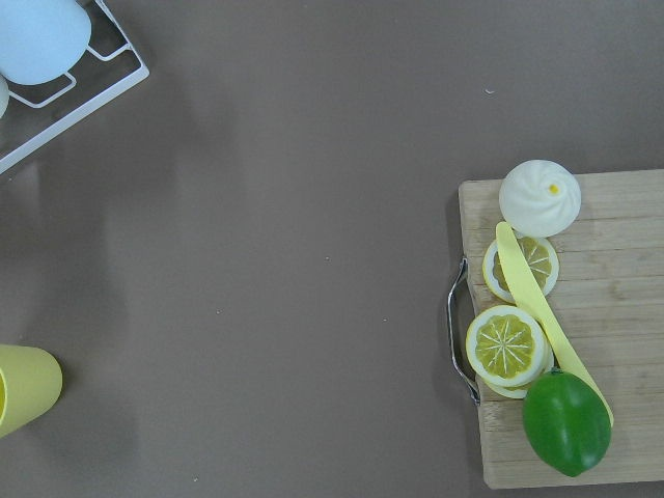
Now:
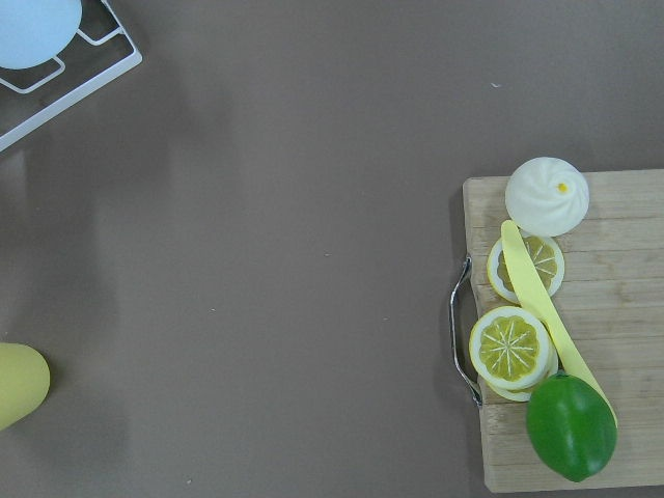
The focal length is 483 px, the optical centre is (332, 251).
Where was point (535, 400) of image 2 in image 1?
[531, 397]
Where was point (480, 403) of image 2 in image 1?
[478, 400]
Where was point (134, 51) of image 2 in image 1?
[141, 66]
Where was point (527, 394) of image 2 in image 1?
[523, 391]
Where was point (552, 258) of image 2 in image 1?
[546, 258]
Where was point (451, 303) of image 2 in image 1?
[449, 303]
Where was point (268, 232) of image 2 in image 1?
[270, 237]
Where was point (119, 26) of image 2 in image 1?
[127, 42]
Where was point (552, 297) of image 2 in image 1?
[547, 296]
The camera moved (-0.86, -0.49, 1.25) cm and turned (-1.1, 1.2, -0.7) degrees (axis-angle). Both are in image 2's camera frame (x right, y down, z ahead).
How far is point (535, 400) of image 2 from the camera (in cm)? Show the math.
Same point in image 1: (531, 397)
Lens distortion: small
Without the rotation = (531, 397) rotated by (1.1, -1.2, 0.7) degrees = (516, 388)
Parallax in x = 516 - 535 = -19 px
Pixels from centre = 516 - 332 = 184 px
Depth = (focal length × move right - pixels from centre × move ahead) / parallax = (483 × (-0.86) - 184 × 1.25) / (-19) = (-415.38 - 230) / (-19) = -645.38 / (-19) = 34.0 cm
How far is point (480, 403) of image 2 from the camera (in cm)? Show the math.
Same point in image 1: (478, 400)
Lens distortion: small
Without the rotation = (478, 400) rotated by (1.1, -1.2, 0.7) degrees = (464, 391)
Parallax in x = 464 - 480 = -16 px
Pixels from centre = 464 - 332 = 132 px
Depth = (focal length × move right - pixels from centre × move ahead) / parallax = (483 × (-0.86) - 132 × 1.25) / (-16) = (-415.38 - 165) / (-16) = -580.38 / (-16) = 36.3 cm
